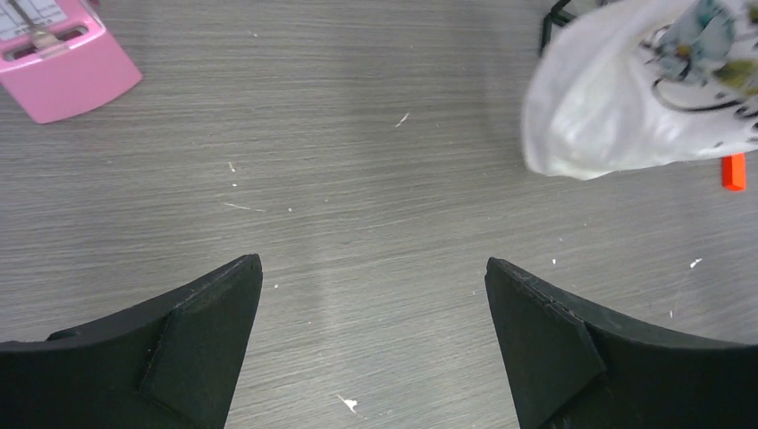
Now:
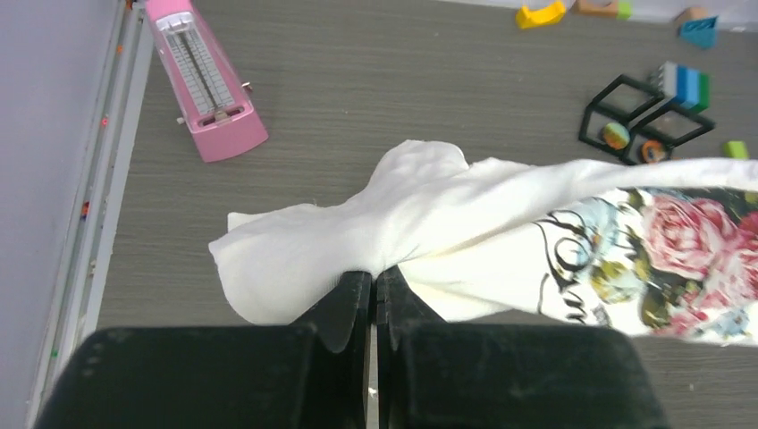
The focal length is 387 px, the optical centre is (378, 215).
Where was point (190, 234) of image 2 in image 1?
[37, 240]
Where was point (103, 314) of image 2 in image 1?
out of view
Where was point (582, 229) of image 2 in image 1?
moved
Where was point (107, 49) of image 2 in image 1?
out of view
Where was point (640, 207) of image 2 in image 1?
out of view
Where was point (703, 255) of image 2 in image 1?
out of view
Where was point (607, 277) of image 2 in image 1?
moved
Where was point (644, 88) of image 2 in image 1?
out of view
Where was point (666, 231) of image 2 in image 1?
out of view
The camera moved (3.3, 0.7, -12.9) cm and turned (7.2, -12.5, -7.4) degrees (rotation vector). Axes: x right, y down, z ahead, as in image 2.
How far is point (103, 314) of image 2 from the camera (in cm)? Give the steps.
In image 1: out of view, so can't triangulate
Estimated depth ≈ 44.7 cm
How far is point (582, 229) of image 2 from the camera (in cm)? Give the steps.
In image 1: it moved, so can't triangulate
Estimated depth ≈ 19.5 cm
